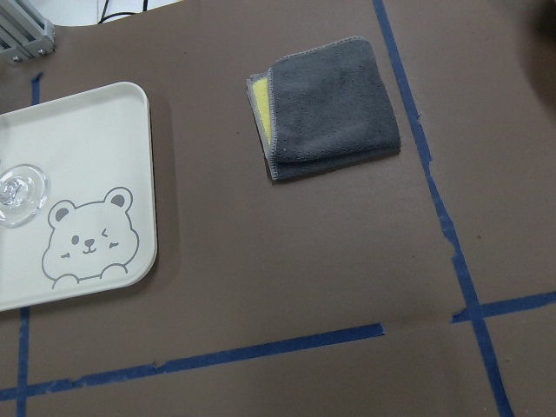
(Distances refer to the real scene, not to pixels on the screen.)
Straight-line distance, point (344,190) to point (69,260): 0.27 m.
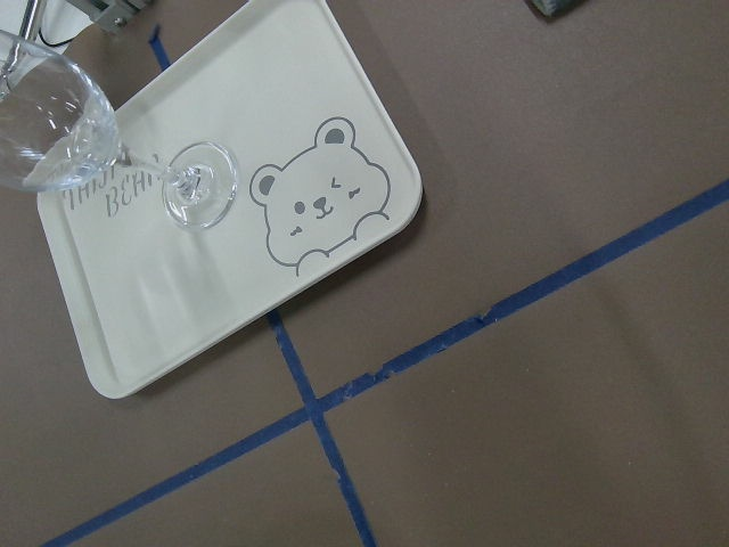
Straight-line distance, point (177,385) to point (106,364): 0.07 m.
